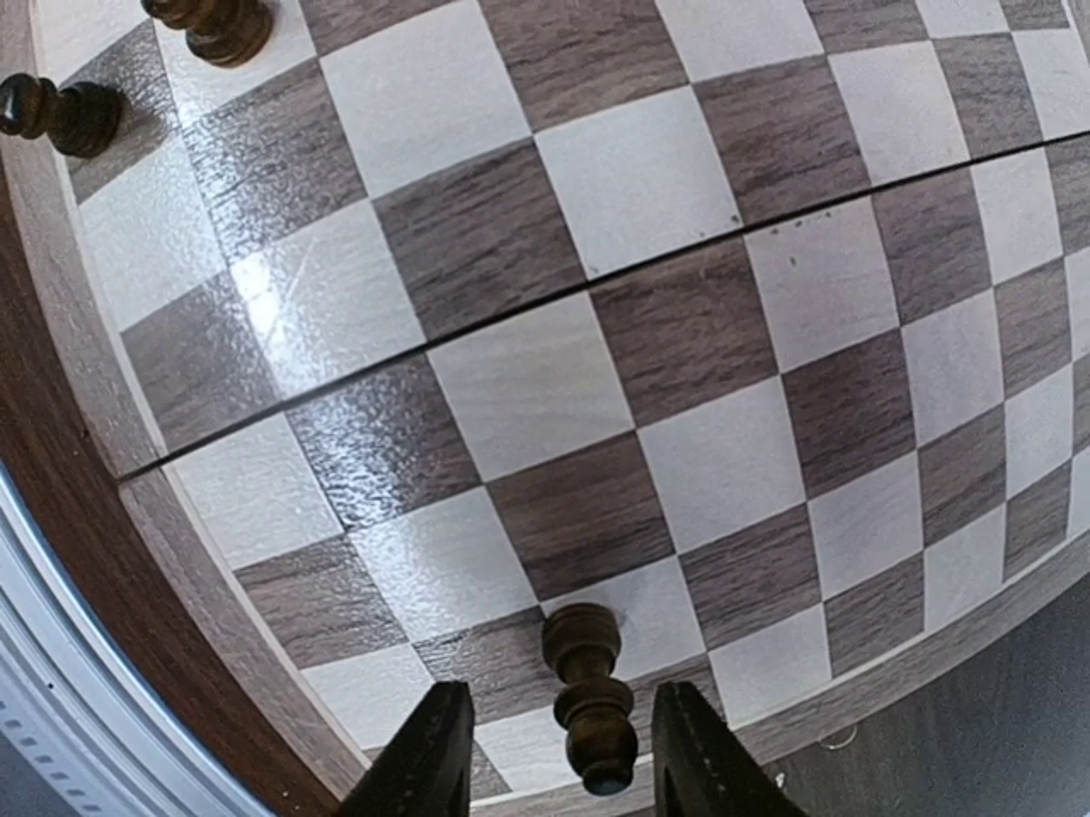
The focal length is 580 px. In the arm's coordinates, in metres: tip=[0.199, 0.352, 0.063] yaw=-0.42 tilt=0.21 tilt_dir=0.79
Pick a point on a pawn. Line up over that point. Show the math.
Pawn: at (80, 137)
Going straight down, the gripper lands at: (563, 712)
Gap right in the picture ≈ -0.092 m
Gap up in the picture ≈ 0.110 m
Picture right, in the arm's axes = (cos(yaw), sin(yaw)) = (cos(-0.42), sin(-0.42)) = (0.913, -0.408)
Picture up, in the arm's axes = (-sin(yaw), cos(yaw)) = (0.408, 0.913)
Move = gap right * picture right + gap up * picture up = -0.092 * (0.913, -0.408) + 0.110 * (0.408, 0.913) = (-0.039, 0.138) m
New position = tip + move = (0.199, 0.352) + (-0.039, 0.138) = (0.160, 0.490) m
Distance to move = sqrt((-0.039)^2 + 0.138^2) = 0.143 m
Lined up to begin with (within 0.02 m)? 0.143 >= 0.02, so no
